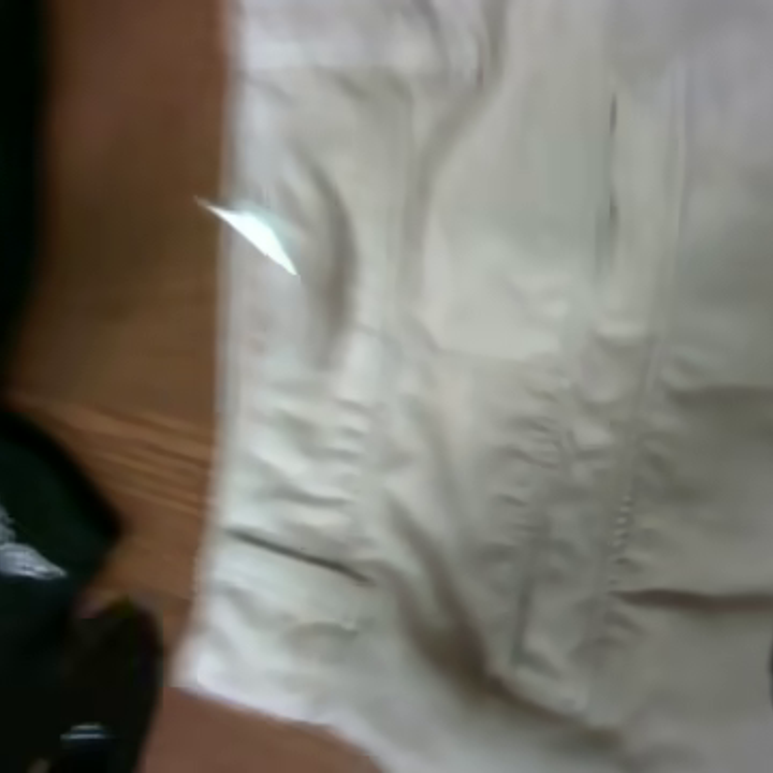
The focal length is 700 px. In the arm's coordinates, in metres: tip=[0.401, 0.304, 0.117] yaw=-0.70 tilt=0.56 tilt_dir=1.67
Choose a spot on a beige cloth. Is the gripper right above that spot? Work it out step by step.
Beige cloth: at (694, 361)
Where the gripper would land: (634, 485)
Gap right in the image ≈ 0.017 m
Gap up in the image ≈ 0.036 m
Image right, in the arm's axes = (cos(yaw), sin(yaw)) = (cos(-0.70), sin(-0.70)) = (0.765, -0.644)
Image up, in the arm's axes = (-sin(yaw), cos(yaw)) = (0.644, 0.765)
Move = gap right × image right + gap up × image up = 0.017 × (0.765, -0.644) + 0.036 × (0.644, 0.765) = (0.036, 0.017) m
New position = tip + move = (0.401, 0.304) + (0.036, 0.017) = (0.437, 0.321) m
Length of the move = √(0.036² + 0.017²) = 0.040 m
Lined up (within 0.02 m)? 0.040 ≥ 0.02, so no
